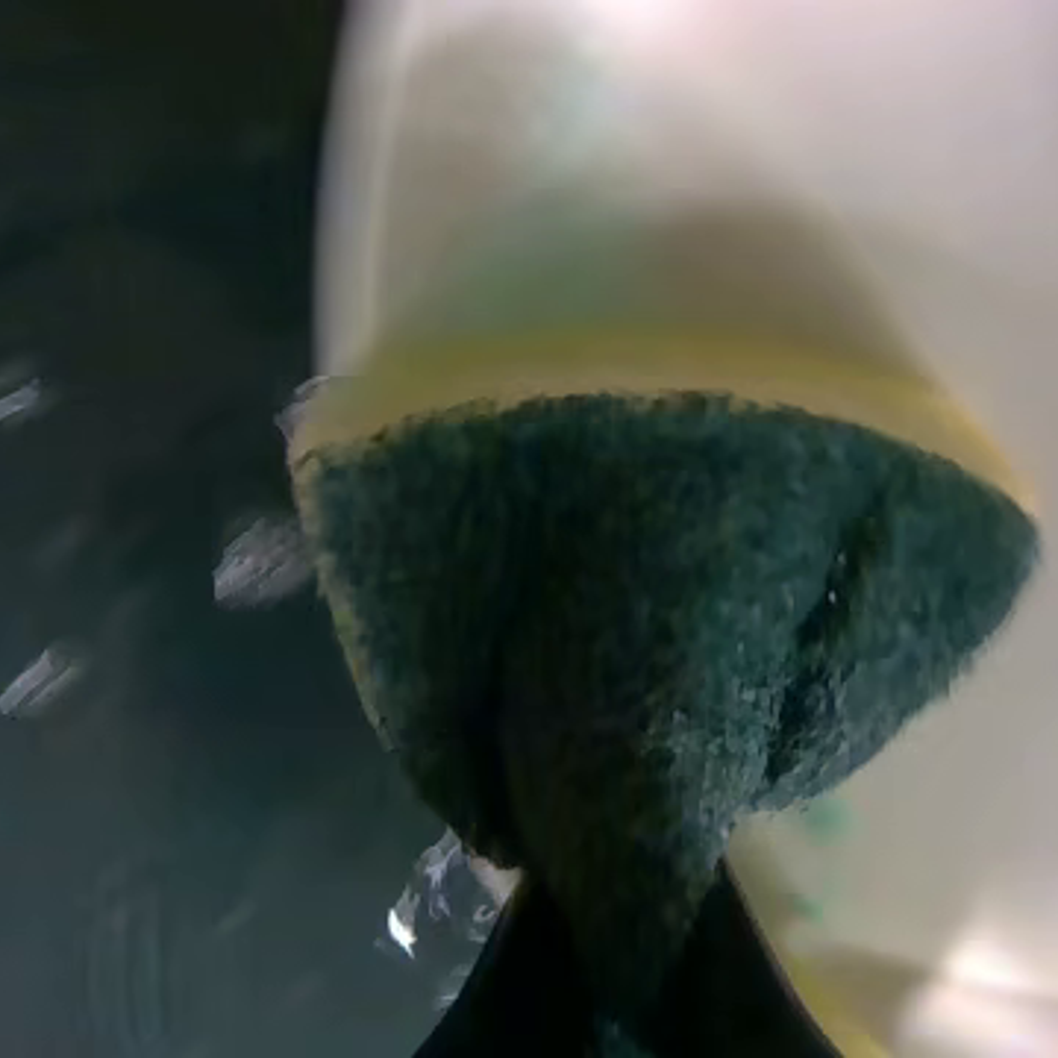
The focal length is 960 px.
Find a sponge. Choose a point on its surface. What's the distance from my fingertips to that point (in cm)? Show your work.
Where the fingertips would meet: at (628, 869), depth ~ 9.5 cm
Sponge: at (677, 545), depth ~ 7.9 cm
Forward = object depth - fingertip depth = 7.9 - 9.5 = -1.6 cm
Right of the fingertips ~ 0.4 cm
Down from the fingertips ~ -3.3 cm
Distance = sqrt(forward**2 + right**2 + down**2) = sqrt((-1.6)**2 + 0.4**2 + (-3.3)**2) = 3.7 cm
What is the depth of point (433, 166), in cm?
8.7
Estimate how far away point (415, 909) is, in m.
0.13
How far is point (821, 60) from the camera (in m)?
0.08
